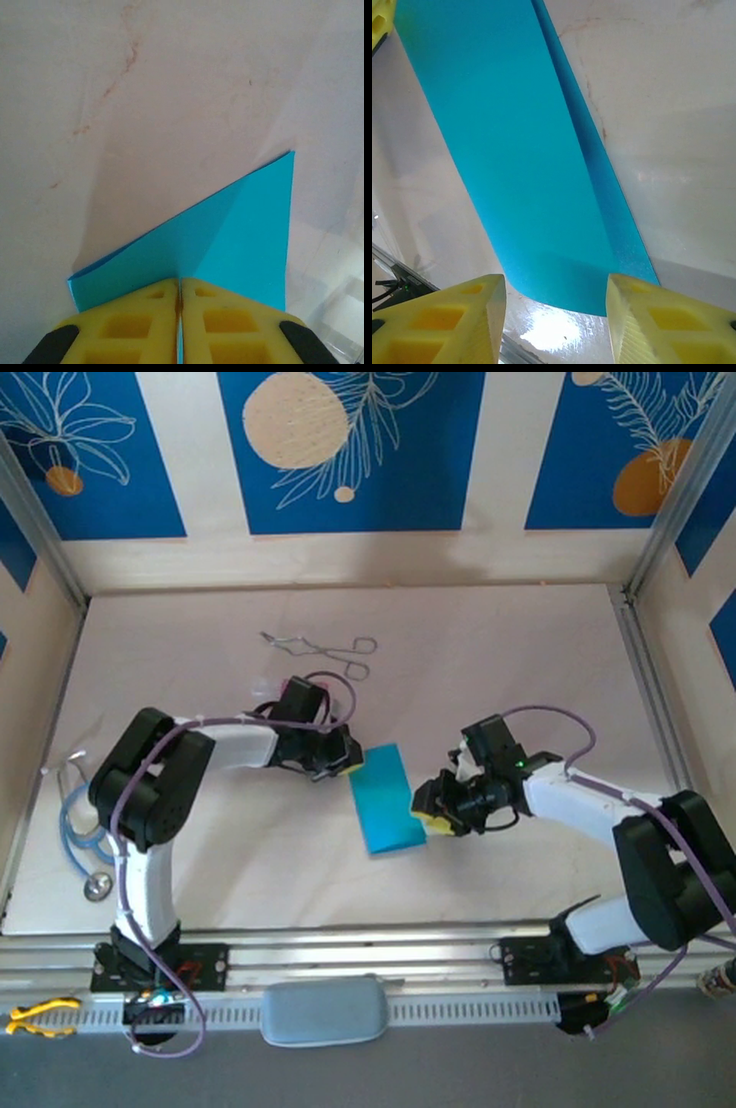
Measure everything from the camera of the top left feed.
So how much further back is pixel x=256, y=146 than the white table seen at x=44, y=114, then? A rough figure will do.
Answer:
Roughly 5cm farther from the camera.
Which of pixel x=137, y=273 and pixel x=355, y=89 is at the front, depth-wise?
Answer:
I'd say pixel x=137, y=273.
Compare pixel x=198, y=171 with pixel x=349, y=334: which one is closer to the camera?
Answer:
Pixel x=198, y=171 is nearer.
Which one is closer up, pixel x=262, y=84 or pixel x=131, y=224?
Answer:
Pixel x=131, y=224, I think.
Roughly how far is pixel x=262, y=84 from the white table seen at x=44, y=114 in the actual scene? A rough figure will do.
Answer:
7cm
